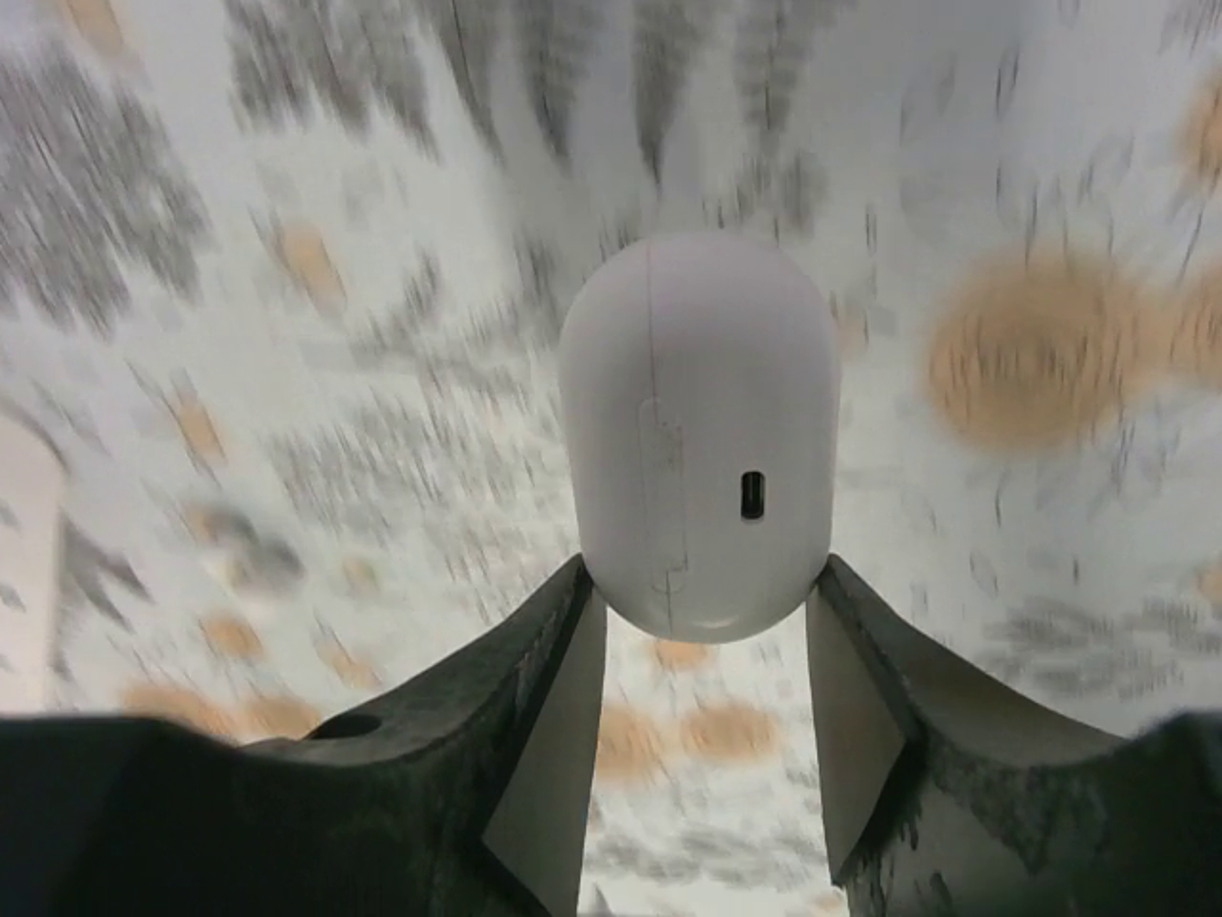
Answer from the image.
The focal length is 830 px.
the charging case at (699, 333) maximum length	0.061 m.
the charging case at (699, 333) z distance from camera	0.108 m.
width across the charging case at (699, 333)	0.038 m.
